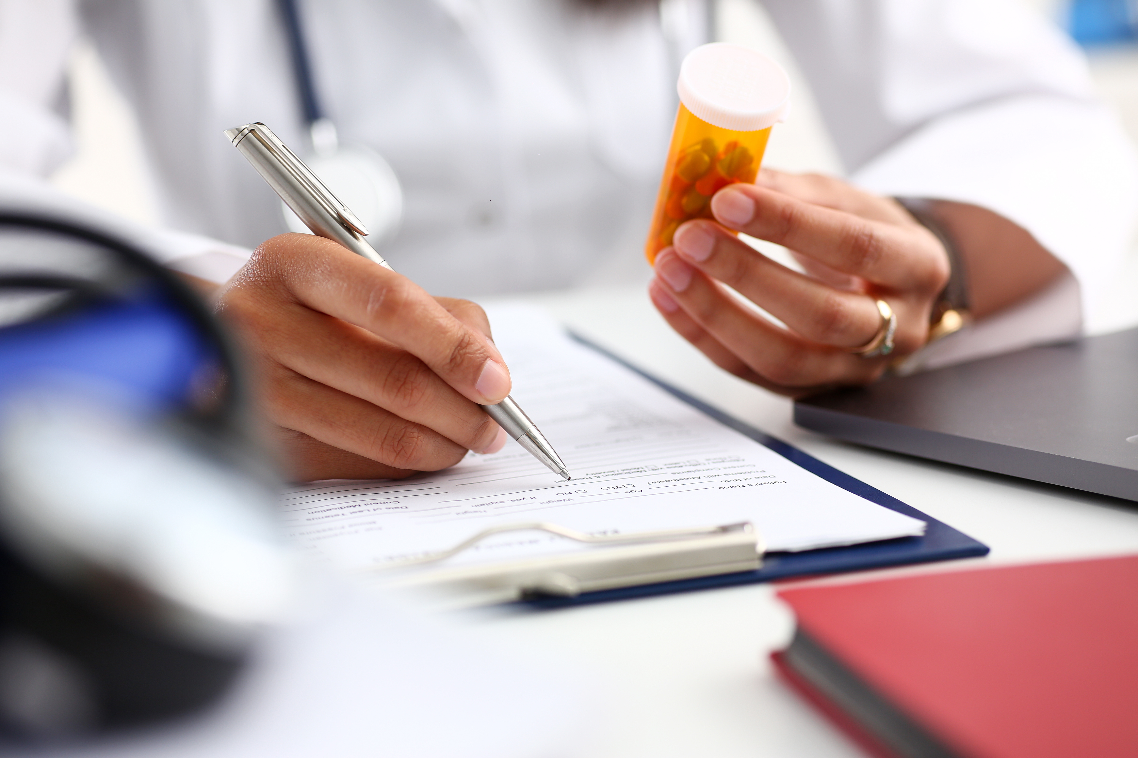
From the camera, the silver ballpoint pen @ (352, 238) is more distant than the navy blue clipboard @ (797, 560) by 64 millimeters.
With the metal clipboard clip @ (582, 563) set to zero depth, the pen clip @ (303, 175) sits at 68 millimeters.
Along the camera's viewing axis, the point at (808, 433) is 387 millimeters out.
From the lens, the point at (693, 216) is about 377 millimeters away.
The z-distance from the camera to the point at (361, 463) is 339 millimeters.
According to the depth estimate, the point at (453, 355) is 315 millimeters from the camera.
